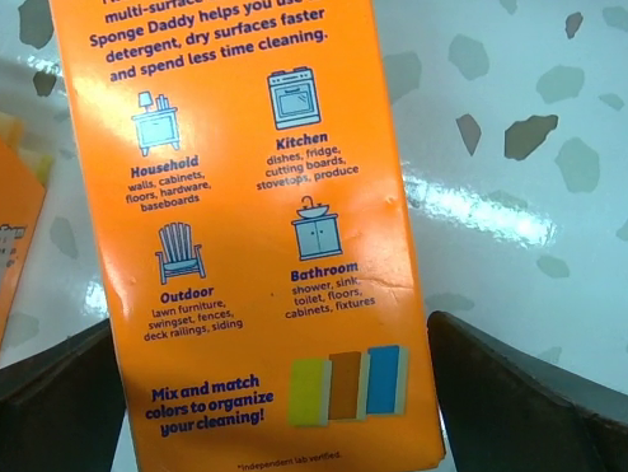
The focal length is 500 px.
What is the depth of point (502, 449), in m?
0.098
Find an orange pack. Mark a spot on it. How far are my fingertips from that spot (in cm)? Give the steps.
Where the fingertips would meet: at (281, 325), depth ≈ 14.9 cm
Orange pack: at (223, 71), depth ≈ 10.7 cm
Ahead = object depth - fingertip depth = 10.7 - 14.9 = -4.2 cm
Right of the fingertips ≈ -1.2 cm
Down from the fingertips ≈ -5.9 cm
Distance = √(ahead² + right² + down²) = √((-4.2)² + (-1.2)² + (-5.9)²) = 7.3 cm
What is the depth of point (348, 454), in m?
0.112
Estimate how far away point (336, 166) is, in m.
0.107
